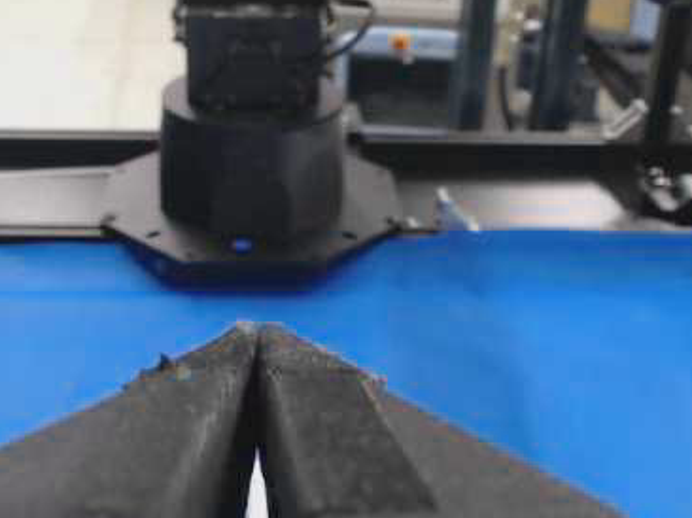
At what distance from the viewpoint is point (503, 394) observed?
5.14 inches

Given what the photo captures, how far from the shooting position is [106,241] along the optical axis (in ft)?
2.713

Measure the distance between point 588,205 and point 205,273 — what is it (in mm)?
318

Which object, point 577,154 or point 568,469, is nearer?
point 568,469

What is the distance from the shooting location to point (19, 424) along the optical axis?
12.9 centimetres

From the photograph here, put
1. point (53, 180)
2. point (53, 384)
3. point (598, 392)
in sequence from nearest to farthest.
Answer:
1. point (53, 384)
2. point (598, 392)
3. point (53, 180)

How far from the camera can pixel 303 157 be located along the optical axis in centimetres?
78.4

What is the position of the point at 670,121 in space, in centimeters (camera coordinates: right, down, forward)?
(24.7, -10.5, 95.0)

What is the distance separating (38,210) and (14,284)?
0.360 ft

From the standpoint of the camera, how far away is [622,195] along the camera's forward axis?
0.951 metres

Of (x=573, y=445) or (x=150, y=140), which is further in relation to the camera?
(x=150, y=140)

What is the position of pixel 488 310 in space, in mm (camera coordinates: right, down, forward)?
(90, 33, 771)

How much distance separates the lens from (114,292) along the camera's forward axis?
76.9cm

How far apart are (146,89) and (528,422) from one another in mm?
3989

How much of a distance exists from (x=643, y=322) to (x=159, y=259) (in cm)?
31.1

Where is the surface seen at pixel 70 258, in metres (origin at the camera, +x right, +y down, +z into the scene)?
(-0.186, -0.001, 0.806)

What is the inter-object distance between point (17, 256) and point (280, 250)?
7.11 inches

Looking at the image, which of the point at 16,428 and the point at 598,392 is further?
the point at 598,392

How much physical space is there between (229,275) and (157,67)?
11.601 feet

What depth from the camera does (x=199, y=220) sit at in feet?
2.635

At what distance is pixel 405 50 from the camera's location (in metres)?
2.206

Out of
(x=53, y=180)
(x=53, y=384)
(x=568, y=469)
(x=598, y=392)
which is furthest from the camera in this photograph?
(x=53, y=180)

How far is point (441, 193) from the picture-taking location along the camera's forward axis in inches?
35.61
